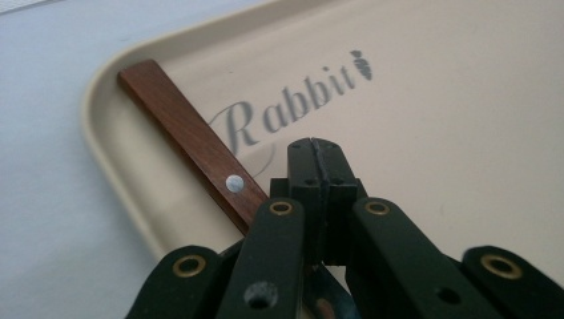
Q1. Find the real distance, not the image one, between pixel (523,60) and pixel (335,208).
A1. 191 millimeters

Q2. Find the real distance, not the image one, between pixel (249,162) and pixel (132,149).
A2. 43 millimeters

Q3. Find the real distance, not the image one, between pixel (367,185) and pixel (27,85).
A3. 141 millimeters

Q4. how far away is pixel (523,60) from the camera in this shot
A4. 185 millimeters

